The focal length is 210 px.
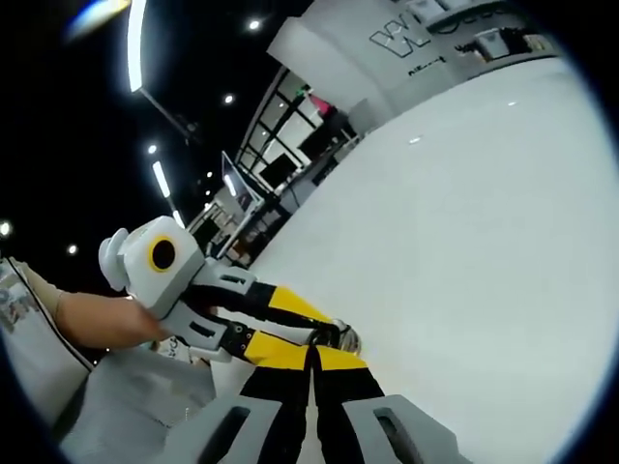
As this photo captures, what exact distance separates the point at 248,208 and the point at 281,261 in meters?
0.52

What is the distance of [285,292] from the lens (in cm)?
15.4

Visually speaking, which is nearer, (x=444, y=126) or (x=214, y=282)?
(x=214, y=282)

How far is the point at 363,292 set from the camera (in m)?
0.17

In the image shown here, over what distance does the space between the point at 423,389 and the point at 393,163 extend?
1.247 feet

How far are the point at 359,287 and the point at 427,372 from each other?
10.8 centimetres

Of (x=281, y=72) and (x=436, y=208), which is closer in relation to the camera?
(x=436, y=208)

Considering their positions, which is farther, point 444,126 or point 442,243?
point 444,126

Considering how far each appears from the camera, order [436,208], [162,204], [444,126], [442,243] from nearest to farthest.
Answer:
[442,243] < [436,208] < [444,126] < [162,204]

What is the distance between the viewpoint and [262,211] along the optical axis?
29.12 inches

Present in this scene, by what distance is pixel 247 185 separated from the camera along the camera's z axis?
664mm

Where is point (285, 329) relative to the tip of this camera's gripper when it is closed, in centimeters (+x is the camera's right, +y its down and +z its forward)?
(-3.4, 3.5, 9.4)

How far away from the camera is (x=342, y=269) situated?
22.8 centimetres

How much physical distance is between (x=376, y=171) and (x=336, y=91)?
6.989ft

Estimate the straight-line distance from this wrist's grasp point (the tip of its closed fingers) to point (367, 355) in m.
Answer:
0.04

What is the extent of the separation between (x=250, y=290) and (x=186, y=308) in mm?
57

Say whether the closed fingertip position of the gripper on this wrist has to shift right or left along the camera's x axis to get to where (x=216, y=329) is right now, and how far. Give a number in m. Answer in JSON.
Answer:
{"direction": "left", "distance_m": 0.074}

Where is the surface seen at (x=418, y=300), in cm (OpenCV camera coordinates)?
(7.4, 3.8, 12.5)

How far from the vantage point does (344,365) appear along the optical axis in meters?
0.08

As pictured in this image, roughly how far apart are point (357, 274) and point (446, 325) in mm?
113

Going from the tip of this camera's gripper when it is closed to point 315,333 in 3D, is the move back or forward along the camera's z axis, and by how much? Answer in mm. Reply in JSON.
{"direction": "forward", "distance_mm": 20}

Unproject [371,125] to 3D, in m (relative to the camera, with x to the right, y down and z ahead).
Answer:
(0.653, -1.311, 1.896)

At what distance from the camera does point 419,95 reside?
2.539 ft

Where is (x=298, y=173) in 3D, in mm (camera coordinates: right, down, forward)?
(-173, -895, 2455)

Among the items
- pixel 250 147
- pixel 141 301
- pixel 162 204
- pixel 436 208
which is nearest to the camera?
pixel 141 301

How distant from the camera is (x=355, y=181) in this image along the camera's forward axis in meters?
0.45

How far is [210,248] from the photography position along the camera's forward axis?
311.7 centimetres
